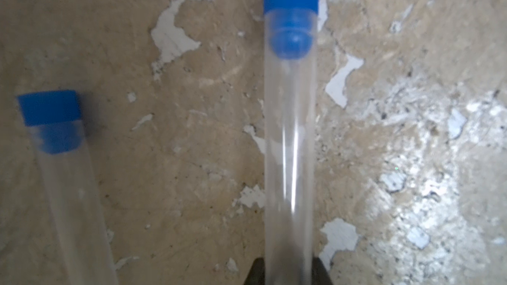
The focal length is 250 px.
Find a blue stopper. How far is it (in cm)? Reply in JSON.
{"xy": [49, 109], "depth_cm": 8.6}
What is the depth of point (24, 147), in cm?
10.5
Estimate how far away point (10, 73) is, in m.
0.100
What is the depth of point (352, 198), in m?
0.091
